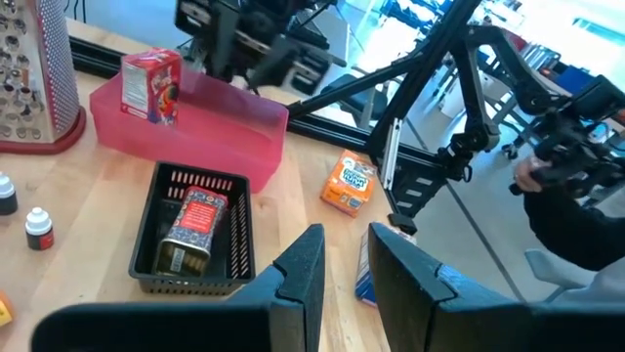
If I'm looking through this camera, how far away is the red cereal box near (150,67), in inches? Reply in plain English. The camera sees the red cereal box near (150,67) at a depth of 15.0 in.
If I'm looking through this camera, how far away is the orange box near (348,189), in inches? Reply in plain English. The camera sees the orange box near (348,189) at a depth of 20.2 in.
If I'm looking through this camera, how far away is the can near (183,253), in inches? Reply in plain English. The camera sees the can near (183,253) at a depth of 11.8 in.
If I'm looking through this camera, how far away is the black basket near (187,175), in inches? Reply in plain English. The camera sees the black basket near (187,175) at a depth of 14.8 in.
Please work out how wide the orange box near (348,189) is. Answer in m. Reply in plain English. The orange box near (348,189) has a width of 0.073 m.
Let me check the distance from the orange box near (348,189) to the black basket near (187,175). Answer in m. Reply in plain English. From the orange box near (348,189) to the black basket near (187,175) it is 0.247 m.
